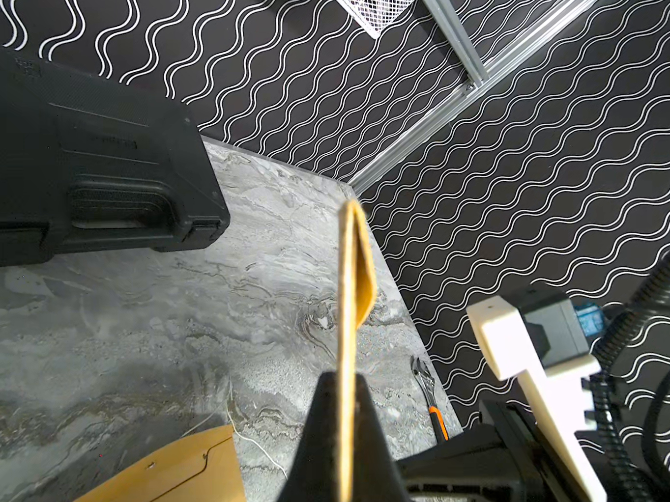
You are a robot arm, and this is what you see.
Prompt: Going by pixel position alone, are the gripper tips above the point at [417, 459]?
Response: yes

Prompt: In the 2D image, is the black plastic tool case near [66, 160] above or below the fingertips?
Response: above

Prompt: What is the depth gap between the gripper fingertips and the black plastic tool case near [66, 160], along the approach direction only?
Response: 202 mm

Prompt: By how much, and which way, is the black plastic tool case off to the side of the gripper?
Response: 235 mm left

